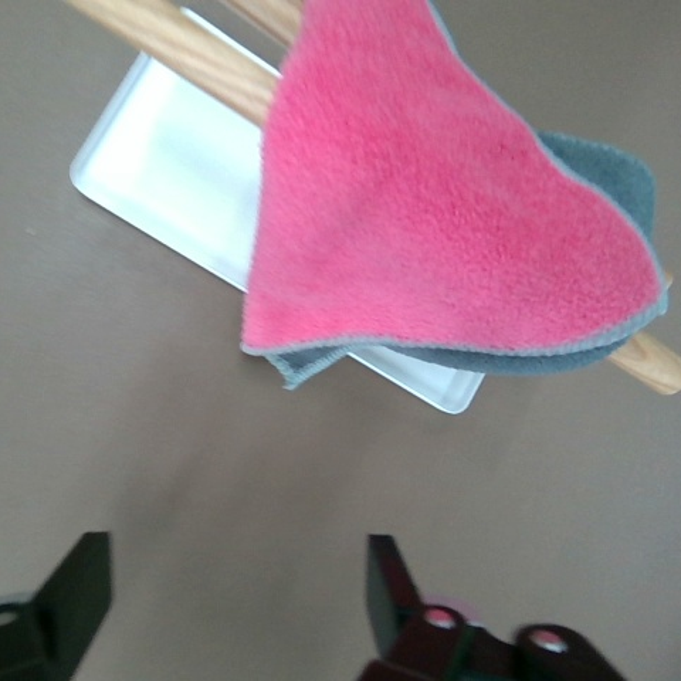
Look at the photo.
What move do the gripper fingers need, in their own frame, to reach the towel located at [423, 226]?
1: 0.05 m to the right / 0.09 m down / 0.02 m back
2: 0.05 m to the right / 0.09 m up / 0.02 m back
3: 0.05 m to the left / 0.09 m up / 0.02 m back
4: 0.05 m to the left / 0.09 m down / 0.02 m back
2
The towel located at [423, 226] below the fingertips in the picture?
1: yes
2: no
2
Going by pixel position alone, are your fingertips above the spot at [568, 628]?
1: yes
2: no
1
